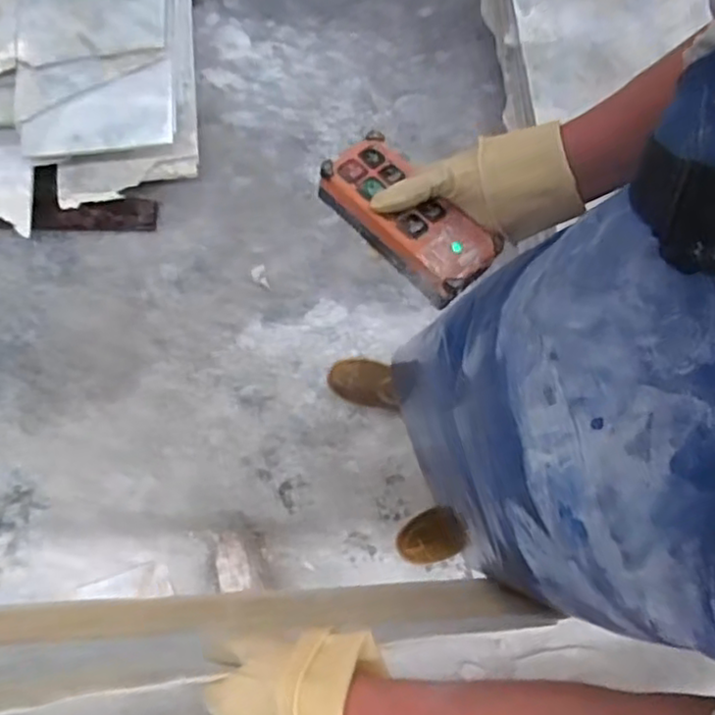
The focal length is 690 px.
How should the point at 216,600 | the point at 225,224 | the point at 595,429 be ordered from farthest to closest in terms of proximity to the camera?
the point at 225,224 > the point at 216,600 > the point at 595,429

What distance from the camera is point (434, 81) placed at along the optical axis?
156.2 centimetres

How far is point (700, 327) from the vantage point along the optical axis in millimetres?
265

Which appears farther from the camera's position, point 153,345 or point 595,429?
point 153,345

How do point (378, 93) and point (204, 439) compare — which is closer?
point (204, 439)

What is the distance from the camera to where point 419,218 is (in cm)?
58.3

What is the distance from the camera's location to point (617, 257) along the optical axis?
32.3cm

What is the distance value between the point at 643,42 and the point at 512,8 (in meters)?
0.231

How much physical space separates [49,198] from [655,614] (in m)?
1.583

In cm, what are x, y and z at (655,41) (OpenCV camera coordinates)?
(51.1, -54.1, 118.2)

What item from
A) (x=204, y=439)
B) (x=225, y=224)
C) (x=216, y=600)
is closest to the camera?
(x=216, y=600)

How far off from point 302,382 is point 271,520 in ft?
0.949

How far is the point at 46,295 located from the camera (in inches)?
61.63

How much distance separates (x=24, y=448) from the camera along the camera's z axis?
1.452 m

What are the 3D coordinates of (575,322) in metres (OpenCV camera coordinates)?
(0.111, -0.018, 0.353)

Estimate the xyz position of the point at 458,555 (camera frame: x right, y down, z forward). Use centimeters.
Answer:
(18.7, 36.7, 128.2)

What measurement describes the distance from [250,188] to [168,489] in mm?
707

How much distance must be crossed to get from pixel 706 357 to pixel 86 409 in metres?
1.415

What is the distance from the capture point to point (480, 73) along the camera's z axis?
154.9 centimetres

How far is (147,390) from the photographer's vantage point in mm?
1482

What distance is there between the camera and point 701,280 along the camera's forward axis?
10.35 inches

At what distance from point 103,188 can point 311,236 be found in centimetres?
47.1

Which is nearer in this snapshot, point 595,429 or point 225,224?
point 595,429
